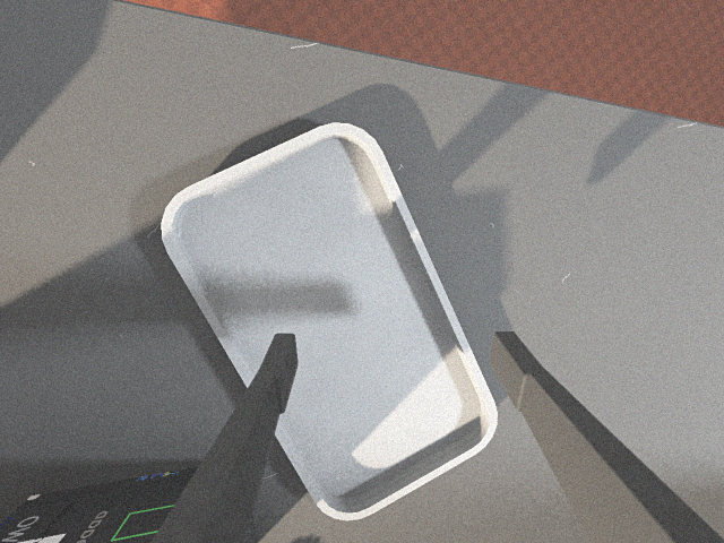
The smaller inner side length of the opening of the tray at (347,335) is 7.9 centimetres.
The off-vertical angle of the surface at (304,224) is 90 deg.
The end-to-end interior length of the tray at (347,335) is 14.3 centimetres.
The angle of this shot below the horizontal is 80 deg.
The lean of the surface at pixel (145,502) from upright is 0 deg.
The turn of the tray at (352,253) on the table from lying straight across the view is 64 deg.
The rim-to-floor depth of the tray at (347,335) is 0.8 centimetres.
